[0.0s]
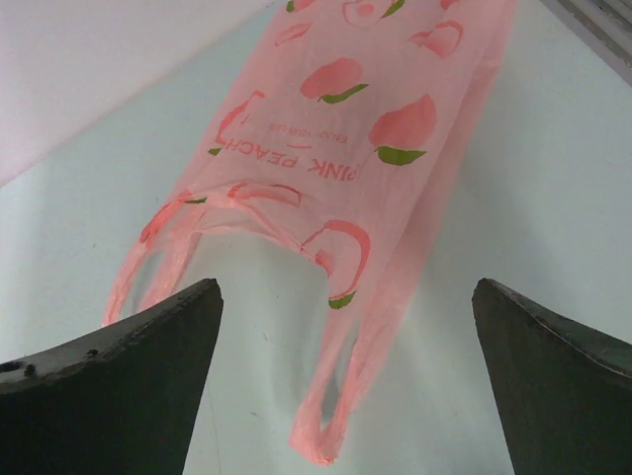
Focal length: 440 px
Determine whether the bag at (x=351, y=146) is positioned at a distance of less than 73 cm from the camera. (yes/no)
Yes
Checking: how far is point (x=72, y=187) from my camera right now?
The camera sees point (x=72, y=187) at a depth of 64.2 cm.
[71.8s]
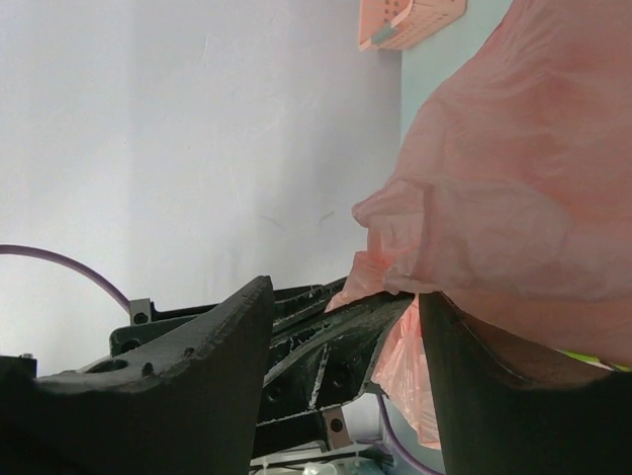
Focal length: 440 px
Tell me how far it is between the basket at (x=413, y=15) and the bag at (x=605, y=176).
The distance separating the basket at (x=413, y=15) and the bag at (x=605, y=176) is roughly 49.4 cm.
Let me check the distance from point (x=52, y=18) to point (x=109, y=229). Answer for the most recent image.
The distance separating point (x=52, y=18) and point (x=109, y=229) is roughly 32.8 cm.
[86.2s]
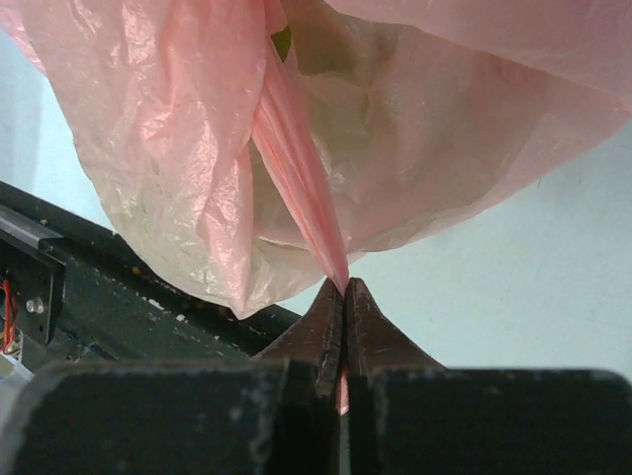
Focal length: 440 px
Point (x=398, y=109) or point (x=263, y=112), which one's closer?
In the depth comparison of point (x=263, y=112) and point (x=398, y=109), the closer one is point (x=263, y=112).
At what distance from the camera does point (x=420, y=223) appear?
The range from the camera to point (x=420, y=223) is 16.8 cm.
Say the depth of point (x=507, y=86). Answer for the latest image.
By my estimate, point (x=507, y=86) is 15.9 cm from the camera.
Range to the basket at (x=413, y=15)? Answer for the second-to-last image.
Looking through the camera, the basket at (x=413, y=15) is about 55.8 cm away.
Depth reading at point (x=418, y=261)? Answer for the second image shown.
By my estimate, point (x=418, y=261) is 13.5 cm from the camera.
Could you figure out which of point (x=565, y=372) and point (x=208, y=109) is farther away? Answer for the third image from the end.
Of point (x=565, y=372) and point (x=208, y=109), the one sitting further away is point (x=208, y=109).
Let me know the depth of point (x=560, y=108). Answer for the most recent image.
Along the camera's viewing axis, point (x=560, y=108) is 15.6 cm out.
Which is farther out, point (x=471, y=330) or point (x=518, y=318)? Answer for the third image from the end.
For point (x=471, y=330) versus point (x=518, y=318), the deeper object is point (x=471, y=330).
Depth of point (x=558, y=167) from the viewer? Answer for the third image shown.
By my estimate, point (x=558, y=167) is 16.3 cm from the camera.
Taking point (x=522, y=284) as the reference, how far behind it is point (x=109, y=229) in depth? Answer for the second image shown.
The difference in camera distance, point (x=109, y=229) minus point (x=522, y=284), is 57.9 cm.
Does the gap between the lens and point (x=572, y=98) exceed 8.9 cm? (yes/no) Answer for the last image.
Yes
